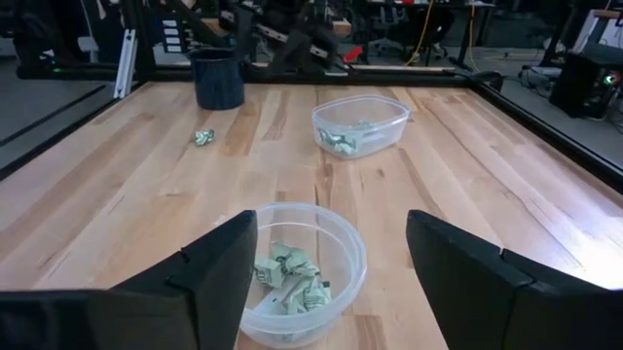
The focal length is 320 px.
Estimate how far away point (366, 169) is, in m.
0.40
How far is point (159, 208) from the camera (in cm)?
32.7
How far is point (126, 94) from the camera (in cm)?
61.4
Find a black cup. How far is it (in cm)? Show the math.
Location: (215, 63)
Endpoints: (195, 82), (240, 73)
Apparent size = √((240 − 195)² + (82 − 73)²) = 46 px
Real size ≈ 7.7 cm
Depth = focal length × real size ÷ apparent size = 320 × 7.7 ÷ 46 = 53.6 cm
